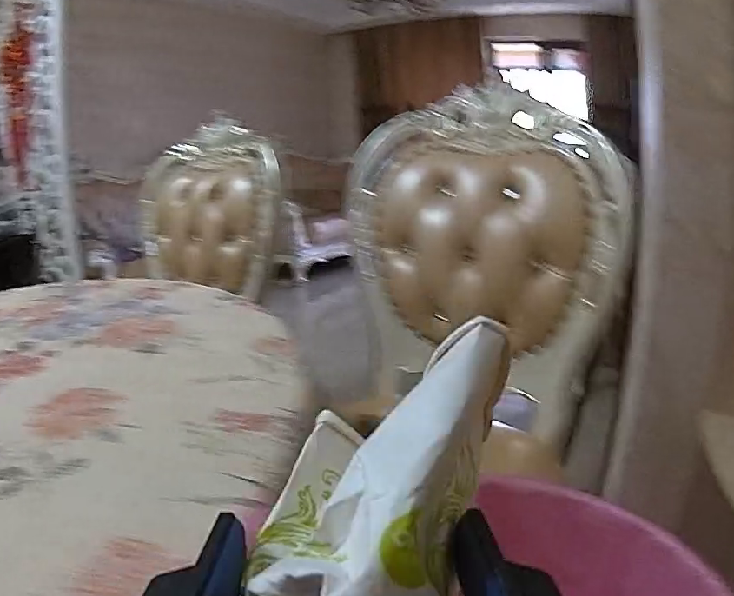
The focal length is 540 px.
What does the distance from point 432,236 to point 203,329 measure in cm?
49.2

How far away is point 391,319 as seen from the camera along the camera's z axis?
3.473ft

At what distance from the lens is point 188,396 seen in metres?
0.431

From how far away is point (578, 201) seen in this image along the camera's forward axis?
83.6 centimetres

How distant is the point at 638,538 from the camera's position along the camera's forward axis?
226mm

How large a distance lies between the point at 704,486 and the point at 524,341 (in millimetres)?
598

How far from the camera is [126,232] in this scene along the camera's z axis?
321.6cm

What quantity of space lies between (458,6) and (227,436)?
16.017ft

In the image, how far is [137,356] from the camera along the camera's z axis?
0.544 m

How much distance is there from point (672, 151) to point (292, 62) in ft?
17.817

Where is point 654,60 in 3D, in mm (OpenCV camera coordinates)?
(194, -171, 305)

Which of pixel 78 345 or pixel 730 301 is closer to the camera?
pixel 730 301

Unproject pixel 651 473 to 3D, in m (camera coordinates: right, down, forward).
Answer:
(0.223, 0.127, 0.358)

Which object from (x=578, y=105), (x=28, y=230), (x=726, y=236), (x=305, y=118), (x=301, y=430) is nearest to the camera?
(x=726, y=236)

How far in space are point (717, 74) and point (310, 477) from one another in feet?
1.119

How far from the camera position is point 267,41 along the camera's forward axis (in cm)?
476.5

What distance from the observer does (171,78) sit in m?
3.872

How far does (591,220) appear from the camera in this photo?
2.706ft

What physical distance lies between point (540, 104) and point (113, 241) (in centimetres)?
285.3

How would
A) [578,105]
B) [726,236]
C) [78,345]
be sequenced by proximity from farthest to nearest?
[578,105] > [78,345] > [726,236]

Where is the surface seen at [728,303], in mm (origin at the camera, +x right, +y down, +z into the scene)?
(238, -7, 297)

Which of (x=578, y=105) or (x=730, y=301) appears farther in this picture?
(x=578, y=105)

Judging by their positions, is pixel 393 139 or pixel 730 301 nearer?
pixel 730 301
